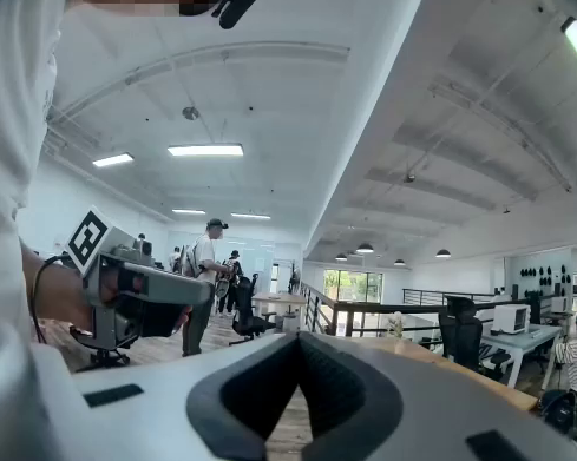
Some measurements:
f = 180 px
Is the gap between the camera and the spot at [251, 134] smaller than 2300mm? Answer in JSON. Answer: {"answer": false}
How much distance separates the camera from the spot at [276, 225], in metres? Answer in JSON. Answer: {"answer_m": 6.142}
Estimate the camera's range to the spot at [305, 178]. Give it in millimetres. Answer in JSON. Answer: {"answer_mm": 4482}
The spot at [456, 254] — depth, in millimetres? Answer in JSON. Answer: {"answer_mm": 4808}
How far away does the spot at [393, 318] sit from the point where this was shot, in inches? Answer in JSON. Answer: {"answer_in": 36.6}
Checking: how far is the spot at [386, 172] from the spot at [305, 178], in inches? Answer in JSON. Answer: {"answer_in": 78.0}
